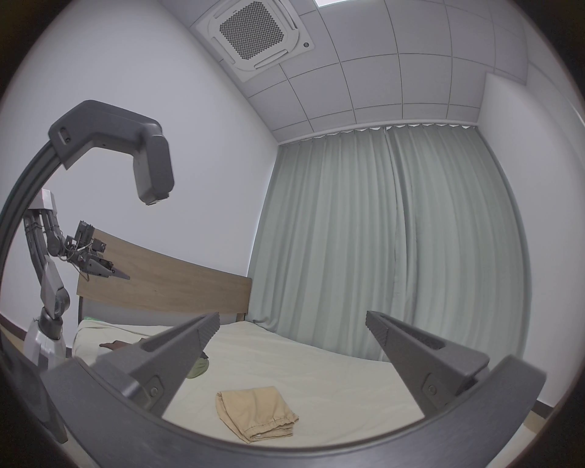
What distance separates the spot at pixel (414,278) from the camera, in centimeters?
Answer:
Maybe 103.6 centimeters.
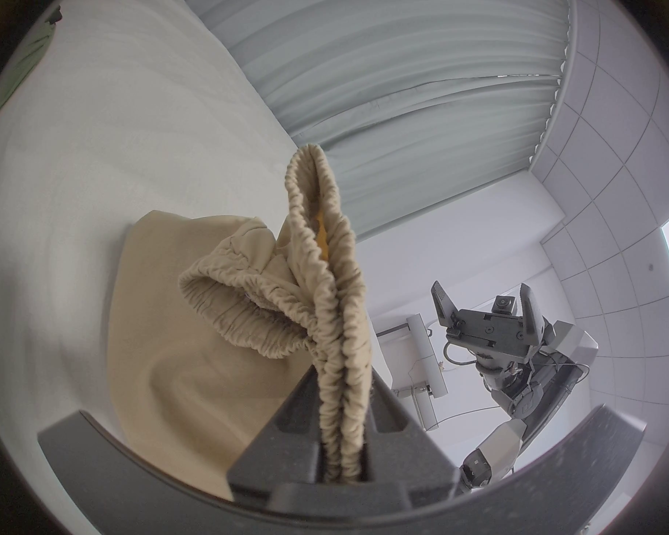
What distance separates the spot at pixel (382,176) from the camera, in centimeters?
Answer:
Maybe 143.6 centimeters.
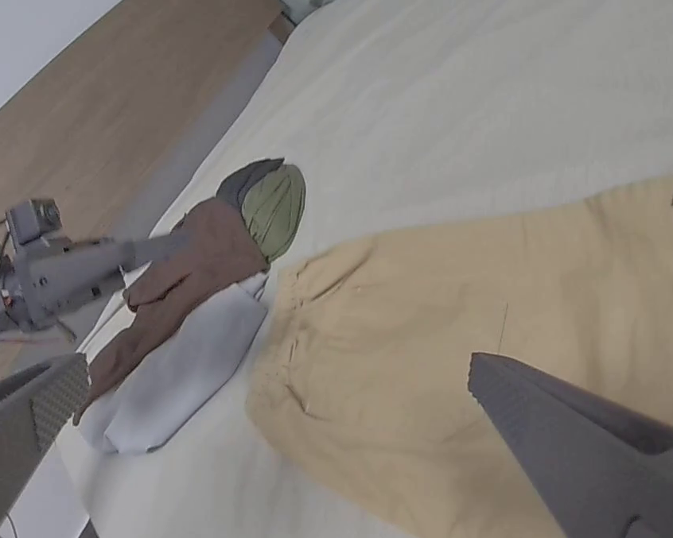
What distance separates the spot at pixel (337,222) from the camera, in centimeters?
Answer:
Maybe 51.2 centimeters.
